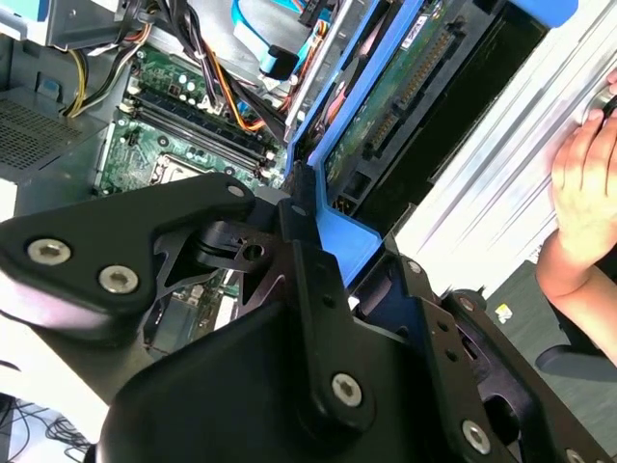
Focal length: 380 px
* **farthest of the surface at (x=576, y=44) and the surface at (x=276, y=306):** the surface at (x=576, y=44)
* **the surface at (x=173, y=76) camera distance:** 0.37 m
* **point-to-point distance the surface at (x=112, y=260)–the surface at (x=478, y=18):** 0.11 m
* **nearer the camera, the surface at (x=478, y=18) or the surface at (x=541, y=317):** the surface at (x=478, y=18)
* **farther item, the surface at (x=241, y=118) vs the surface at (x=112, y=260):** the surface at (x=241, y=118)
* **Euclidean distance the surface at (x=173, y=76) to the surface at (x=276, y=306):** 0.35 m
